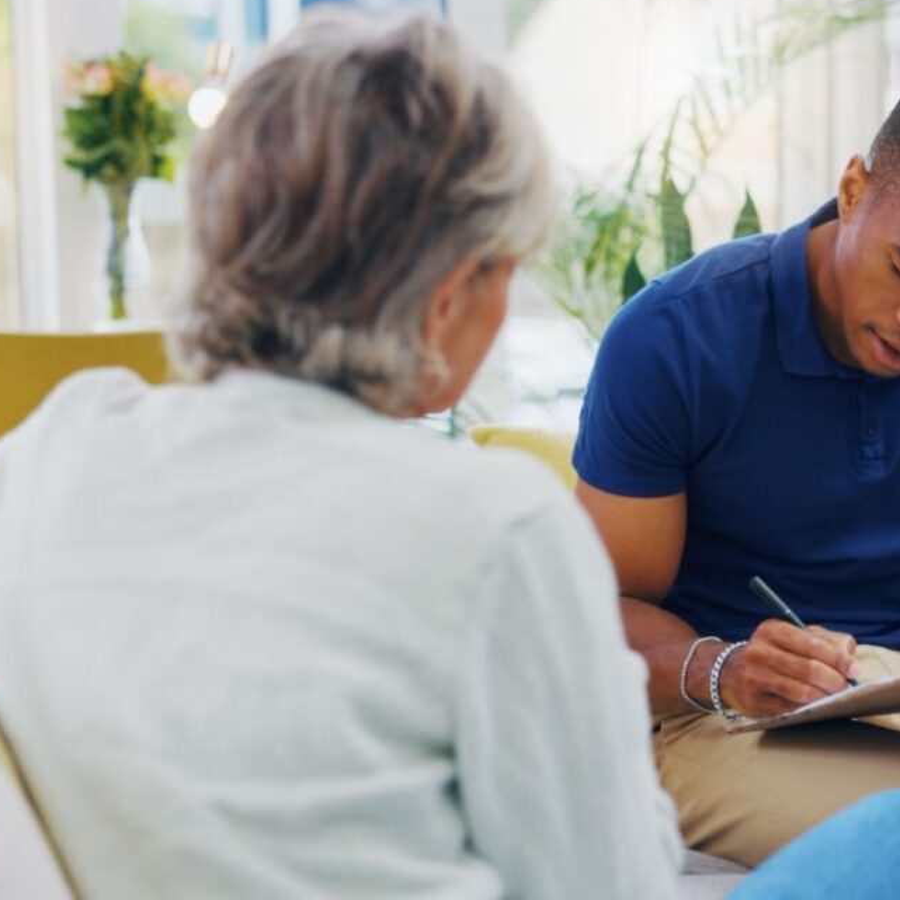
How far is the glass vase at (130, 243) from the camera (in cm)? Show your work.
Endpoints: (123, 184), (125, 319)
Actual span ≈ 29.8 cm
Apparent span = √((125 - 123)² + (319 - 184)²) = 135 px
Focal length ≈ 1820 px
Depth = focal length × actual span / apparent span = 1820 × 29.8 / 135 = 401.7 cm
